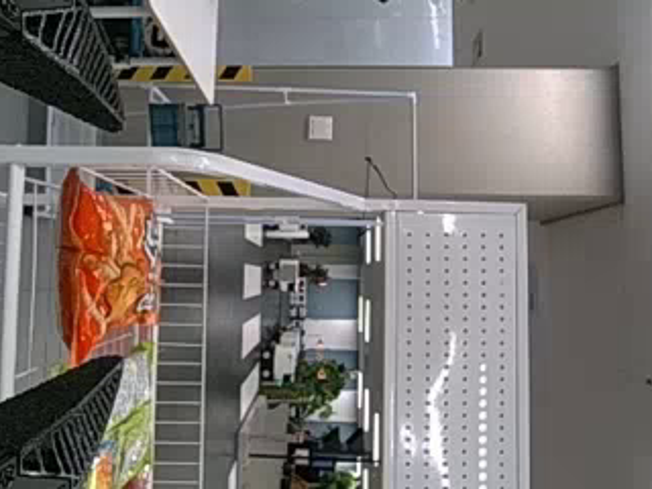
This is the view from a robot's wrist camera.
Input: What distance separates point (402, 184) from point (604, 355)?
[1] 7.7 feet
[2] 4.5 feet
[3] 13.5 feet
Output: [2] 4.5 feet
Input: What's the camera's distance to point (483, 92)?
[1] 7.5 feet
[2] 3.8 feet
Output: [1] 7.5 feet
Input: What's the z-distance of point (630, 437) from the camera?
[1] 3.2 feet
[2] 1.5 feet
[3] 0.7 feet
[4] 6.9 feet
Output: [4] 6.9 feet
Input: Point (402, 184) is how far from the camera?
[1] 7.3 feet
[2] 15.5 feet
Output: [1] 7.3 feet
